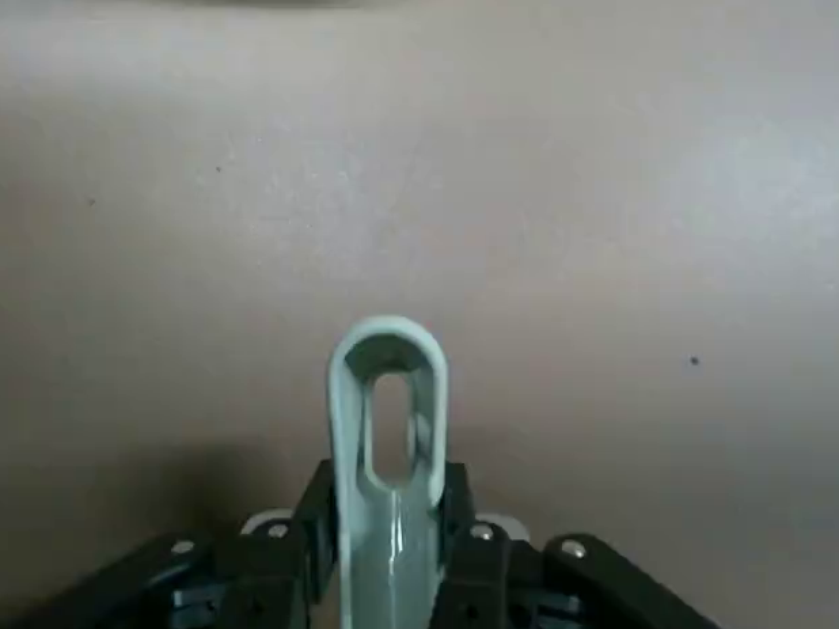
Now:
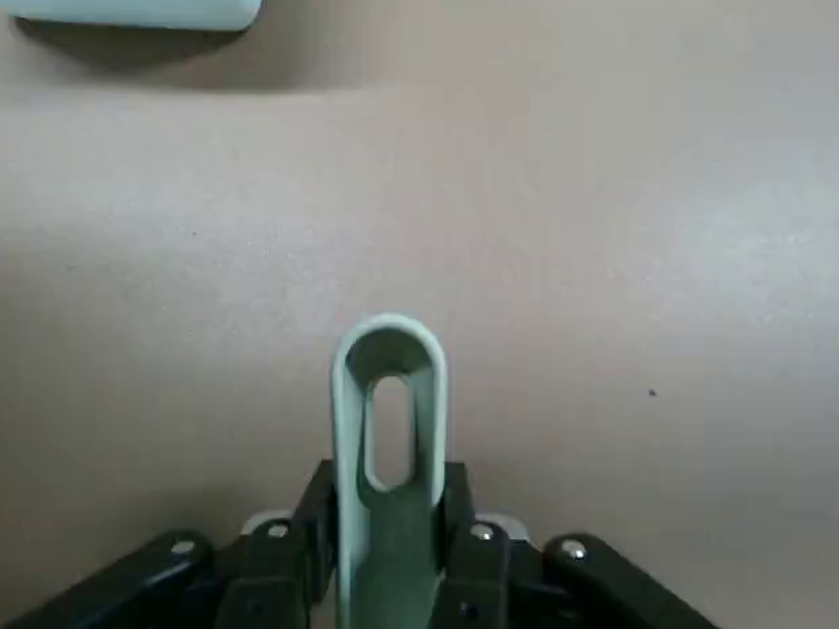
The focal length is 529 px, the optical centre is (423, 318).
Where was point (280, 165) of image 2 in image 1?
[308, 93]
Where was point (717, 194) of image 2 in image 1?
[791, 144]
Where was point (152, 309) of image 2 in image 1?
[175, 249]
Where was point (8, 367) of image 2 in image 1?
[34, 304]
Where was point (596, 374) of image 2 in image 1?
[636, 338]
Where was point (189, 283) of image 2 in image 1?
[212, 222]
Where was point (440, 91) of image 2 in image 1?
[488, 11]
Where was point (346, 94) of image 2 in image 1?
[383, 12]
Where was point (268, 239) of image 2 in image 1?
[295, 178]
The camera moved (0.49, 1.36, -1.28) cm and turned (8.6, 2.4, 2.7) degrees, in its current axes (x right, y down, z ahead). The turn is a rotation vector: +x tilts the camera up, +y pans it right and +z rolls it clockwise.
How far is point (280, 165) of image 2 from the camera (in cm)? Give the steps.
In image 1: (308, 93)
Lens distortion: small
Without the rotation = (308, 93) rotated by (-8.6, -2.4, -2.7) degrees = (283, 186)
Parallax in y = 186 - 165 = 21 px
Pixels from centre = 186 - 318 = -132 px
Depth = (focal length * move down - pixels from centre * move ahead) / parallax = (529 * 1.36 - (-132) * (-1.28)) / 21 = (719.44 - 168.96) / 21 = 550.48 / 21 = 26.2 cm
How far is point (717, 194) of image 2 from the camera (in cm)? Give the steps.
In image 1: (791, 144)
Lens distortion: small
Without the rotation = (791, 144) rotated by (-8.6, -2.4, -2.7) degrees = (740, 217)
Parallax in x = 740 - 717 = 23 px
Pixels from centre = 740 - 423 = 317 px
Depth = (focal length * move right - pixels from centre * move ahead) / parallax = (529 * 0.49 - 317 * (-1.28)) / 23 = (259.21 - (-405.76)) / 23 = 664.97 / 23 = 28.9 cm
